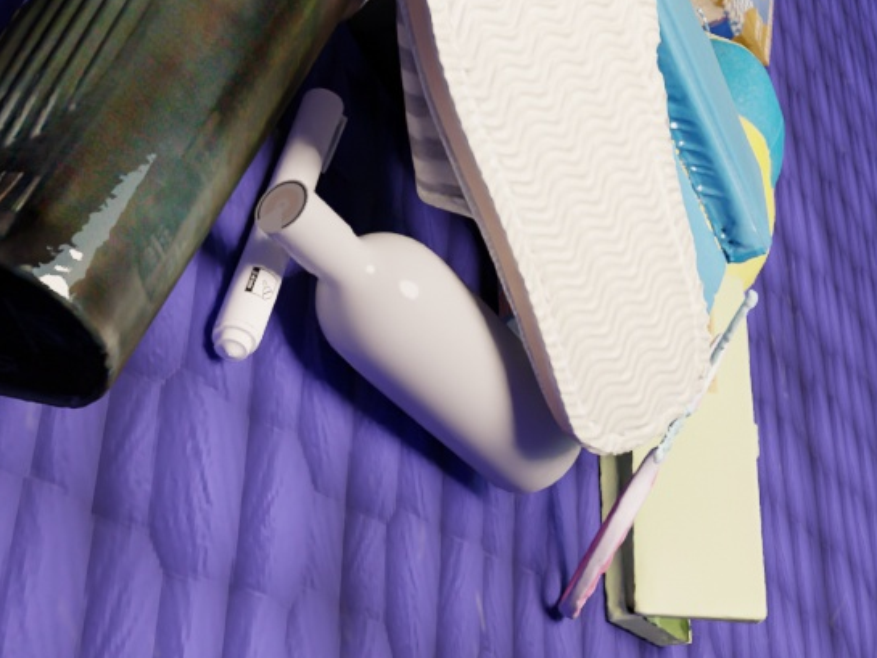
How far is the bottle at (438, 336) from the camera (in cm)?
57.0
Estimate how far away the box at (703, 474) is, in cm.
77.1
